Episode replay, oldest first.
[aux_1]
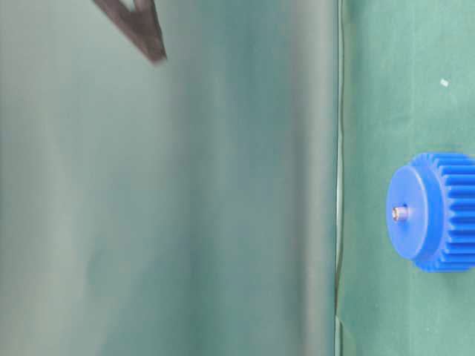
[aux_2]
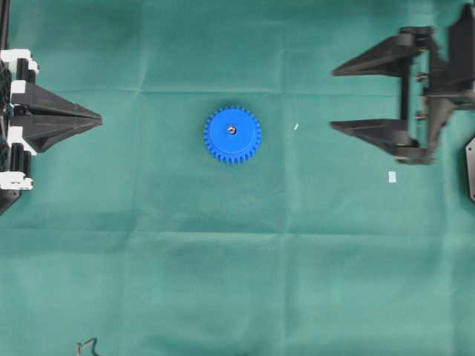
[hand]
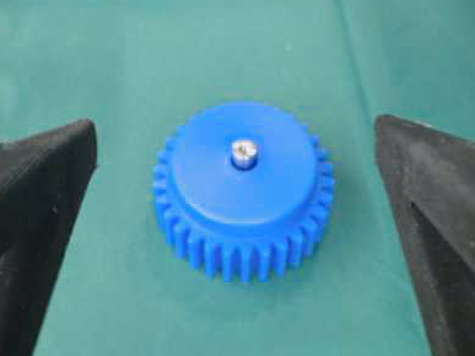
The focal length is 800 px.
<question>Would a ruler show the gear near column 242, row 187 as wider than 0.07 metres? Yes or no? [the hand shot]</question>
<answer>yes</answer>
